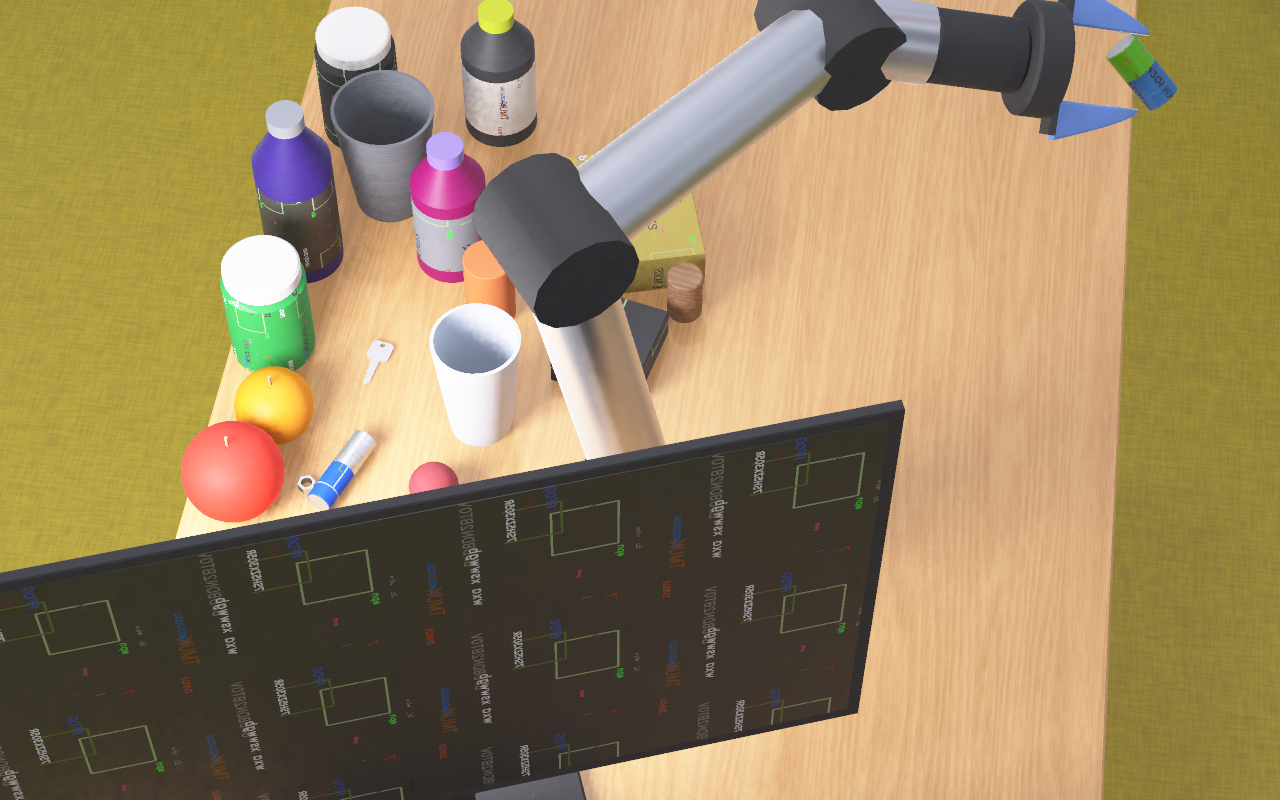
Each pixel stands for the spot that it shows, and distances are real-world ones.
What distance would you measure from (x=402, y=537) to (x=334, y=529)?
4.5cm

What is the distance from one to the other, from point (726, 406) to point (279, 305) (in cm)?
37.1

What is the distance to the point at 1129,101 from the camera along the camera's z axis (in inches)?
92.11

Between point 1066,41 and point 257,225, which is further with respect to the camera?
point 257,225

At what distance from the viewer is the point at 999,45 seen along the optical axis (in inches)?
71.61

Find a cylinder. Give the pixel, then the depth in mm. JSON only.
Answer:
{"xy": [684, 292], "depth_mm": 2157}

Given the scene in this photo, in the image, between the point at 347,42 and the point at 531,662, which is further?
the point at 347,42

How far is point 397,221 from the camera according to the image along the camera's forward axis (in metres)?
2.253

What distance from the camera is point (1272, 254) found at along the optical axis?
3.226 m

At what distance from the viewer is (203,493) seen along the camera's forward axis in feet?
6.648

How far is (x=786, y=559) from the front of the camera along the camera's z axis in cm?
167.4

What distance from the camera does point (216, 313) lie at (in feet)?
10.371

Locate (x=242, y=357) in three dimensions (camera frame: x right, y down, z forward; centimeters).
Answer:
(-32.5, -3.5, 214.3)

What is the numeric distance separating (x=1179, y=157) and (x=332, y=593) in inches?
78.20

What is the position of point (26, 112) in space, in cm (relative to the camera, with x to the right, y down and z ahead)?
(-78.2, -36.7, 334.5)

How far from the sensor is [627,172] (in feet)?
5.439

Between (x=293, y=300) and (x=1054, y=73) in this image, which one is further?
(x=293, y=300)

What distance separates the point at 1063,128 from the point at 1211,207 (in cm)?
147.1
